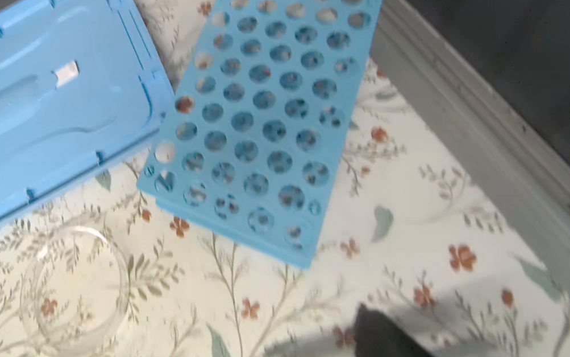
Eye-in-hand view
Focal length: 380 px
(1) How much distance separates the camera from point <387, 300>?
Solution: 12.1 inches.
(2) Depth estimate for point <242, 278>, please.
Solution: 12.1 inches.
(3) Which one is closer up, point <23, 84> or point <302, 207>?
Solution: Point <302, 207>.
